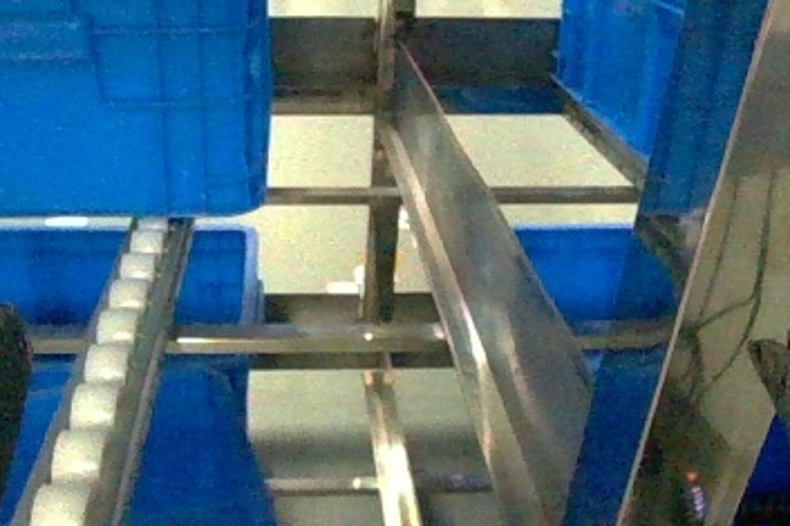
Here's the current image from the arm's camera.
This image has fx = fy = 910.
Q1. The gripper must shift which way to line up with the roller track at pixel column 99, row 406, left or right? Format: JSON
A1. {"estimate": "left"}

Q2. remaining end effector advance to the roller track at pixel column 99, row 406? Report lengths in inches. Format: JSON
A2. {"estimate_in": 9}

